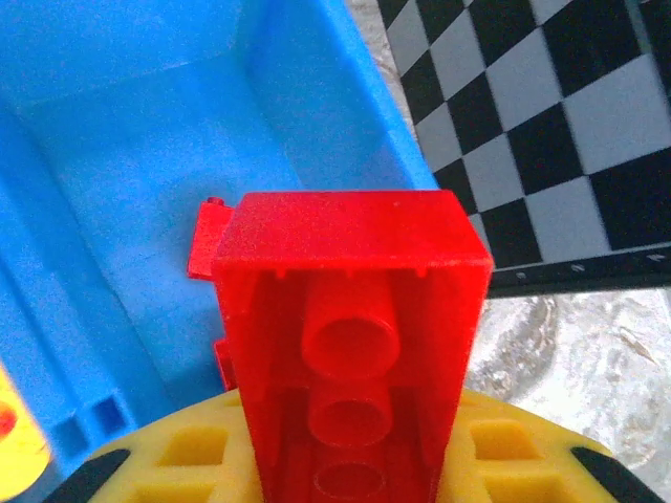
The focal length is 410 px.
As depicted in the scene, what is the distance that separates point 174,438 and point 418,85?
0.29 metres

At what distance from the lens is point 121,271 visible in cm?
22.6

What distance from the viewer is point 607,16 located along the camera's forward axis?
17.8cm

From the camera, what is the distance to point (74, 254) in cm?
17.8

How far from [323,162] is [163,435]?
183 millimetres

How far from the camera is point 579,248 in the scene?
0.21 m

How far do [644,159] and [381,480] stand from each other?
184 millimetres

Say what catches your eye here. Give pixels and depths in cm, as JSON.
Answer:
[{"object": "blue tray", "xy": [126, 157], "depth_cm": 23.6}, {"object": "red brick", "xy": [351, 314], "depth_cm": 5.2}]

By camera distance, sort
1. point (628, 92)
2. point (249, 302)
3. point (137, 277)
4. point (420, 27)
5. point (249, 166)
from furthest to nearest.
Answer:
point (420, 27) > point (249, 166) > point (137, 277) > point (628, 92) > point (249, 302)

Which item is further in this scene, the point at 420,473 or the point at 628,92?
the point at 628,92

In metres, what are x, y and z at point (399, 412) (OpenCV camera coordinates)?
(0.009, 0.025, 0.064)

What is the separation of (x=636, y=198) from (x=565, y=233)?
0.04 metres

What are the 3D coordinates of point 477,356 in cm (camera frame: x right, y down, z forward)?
(10.2, 7.8, 30.7)

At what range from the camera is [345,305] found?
52 mm

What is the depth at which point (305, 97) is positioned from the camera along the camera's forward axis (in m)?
0.22

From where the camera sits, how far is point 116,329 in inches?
7.09

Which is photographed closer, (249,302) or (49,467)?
(249,302)

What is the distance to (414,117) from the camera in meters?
0.31
